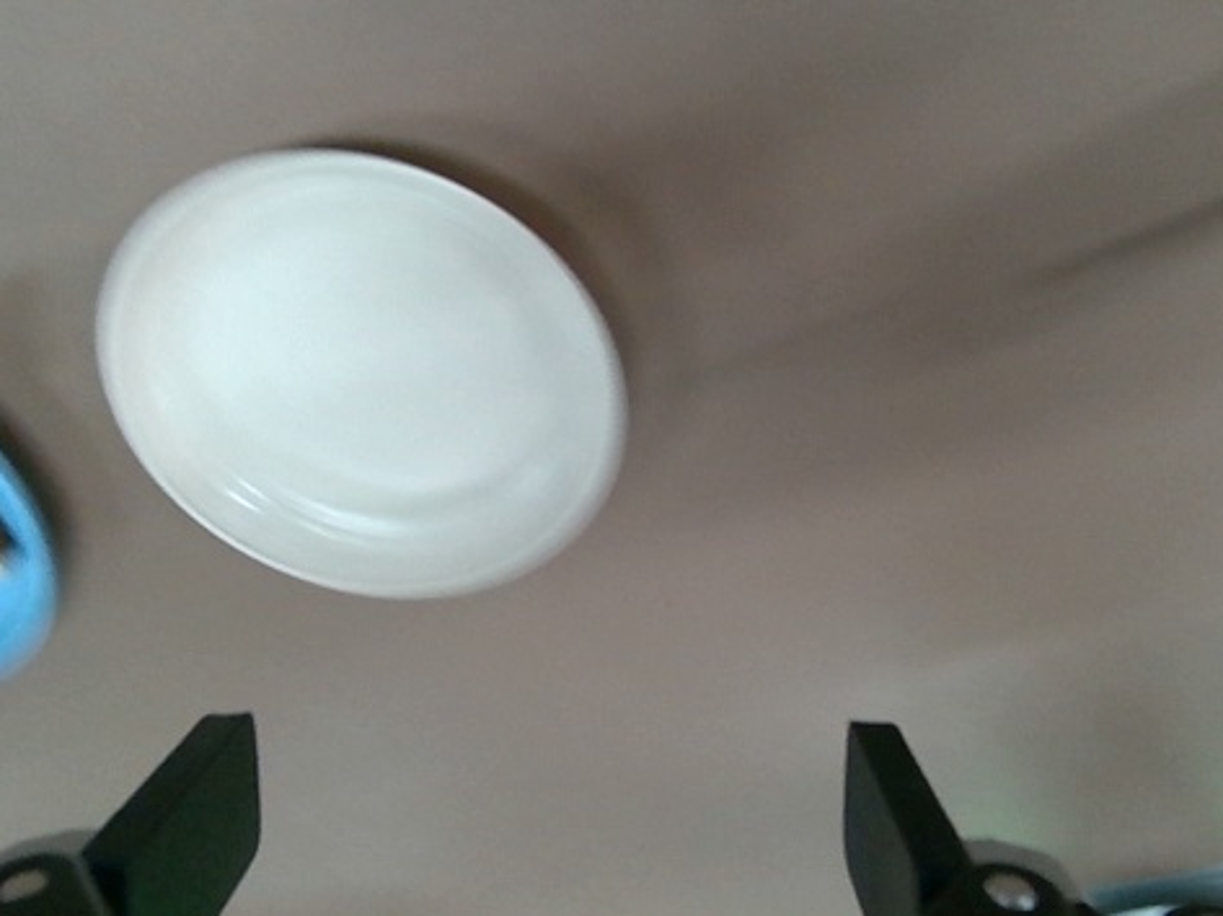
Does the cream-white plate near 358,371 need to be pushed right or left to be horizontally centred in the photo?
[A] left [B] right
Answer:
B
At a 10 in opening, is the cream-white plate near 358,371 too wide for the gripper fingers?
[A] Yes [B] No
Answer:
B
